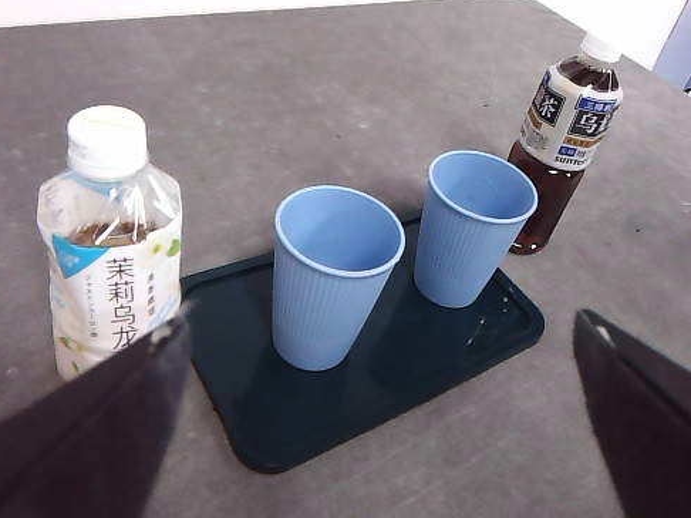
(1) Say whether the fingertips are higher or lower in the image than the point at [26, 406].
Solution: Higher
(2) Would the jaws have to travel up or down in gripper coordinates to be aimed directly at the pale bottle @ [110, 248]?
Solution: Down
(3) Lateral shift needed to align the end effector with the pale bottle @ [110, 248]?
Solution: 4 inches left
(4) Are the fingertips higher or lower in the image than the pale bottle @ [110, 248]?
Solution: Lower
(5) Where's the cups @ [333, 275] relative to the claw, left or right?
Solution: Left
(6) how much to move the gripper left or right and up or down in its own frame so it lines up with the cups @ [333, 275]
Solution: 1 inch left; 4 inches down
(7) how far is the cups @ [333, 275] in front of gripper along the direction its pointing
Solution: 9 inches
